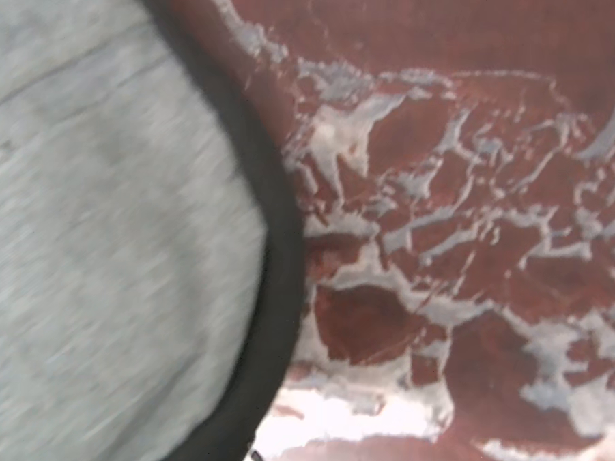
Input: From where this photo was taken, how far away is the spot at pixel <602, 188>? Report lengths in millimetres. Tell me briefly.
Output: Approximately 118 millimeters.
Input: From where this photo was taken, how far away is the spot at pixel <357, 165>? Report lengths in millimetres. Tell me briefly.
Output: Approximately 119 millimeters.
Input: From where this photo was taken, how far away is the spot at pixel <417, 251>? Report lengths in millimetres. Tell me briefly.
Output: Approximately 120 millimeters.
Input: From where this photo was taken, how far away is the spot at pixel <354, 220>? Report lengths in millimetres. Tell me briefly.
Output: Approximately 120 millimeters.
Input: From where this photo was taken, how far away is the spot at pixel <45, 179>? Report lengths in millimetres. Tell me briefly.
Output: Approximately 91 millimeters.
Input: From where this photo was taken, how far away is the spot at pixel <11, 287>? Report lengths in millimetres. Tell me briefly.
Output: Approximately 83 millimeters.
